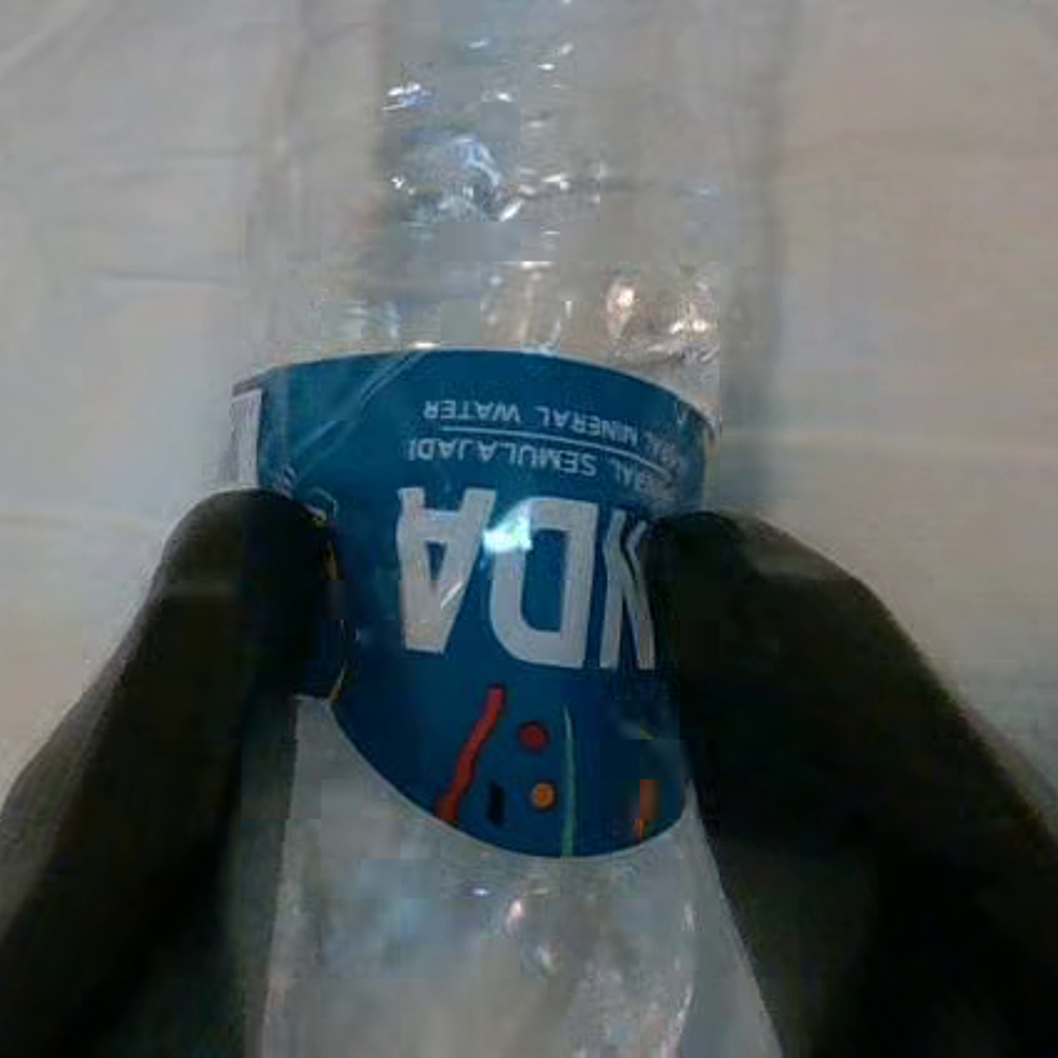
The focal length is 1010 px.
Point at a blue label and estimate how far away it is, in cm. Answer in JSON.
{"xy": [491, 486], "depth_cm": 9.4}
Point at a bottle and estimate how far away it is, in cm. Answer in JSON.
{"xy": [496, 230], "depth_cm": 11.8}
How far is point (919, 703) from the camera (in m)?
0.067
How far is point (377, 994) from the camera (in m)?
0.104
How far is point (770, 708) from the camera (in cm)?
7.2
